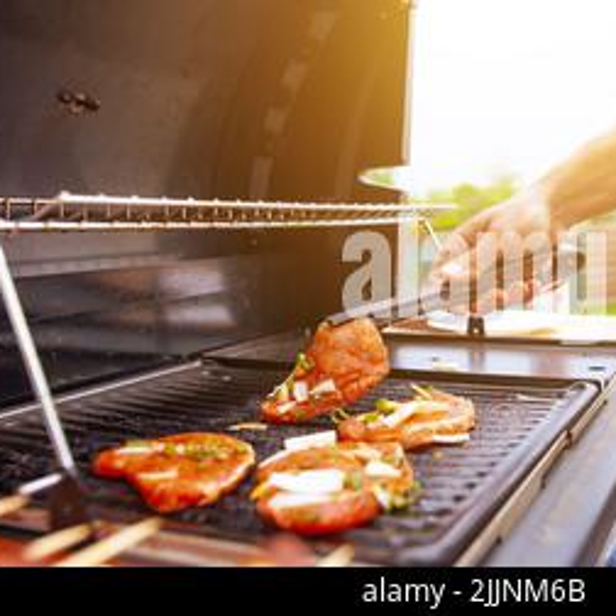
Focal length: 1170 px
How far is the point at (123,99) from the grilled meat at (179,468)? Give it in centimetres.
43.6 centimetres
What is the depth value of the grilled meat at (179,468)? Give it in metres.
0.757 metres
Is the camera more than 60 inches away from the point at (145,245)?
no
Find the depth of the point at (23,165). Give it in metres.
0.958 metres
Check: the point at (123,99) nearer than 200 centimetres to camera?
yes
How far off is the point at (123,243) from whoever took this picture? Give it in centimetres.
107.6 centimetres
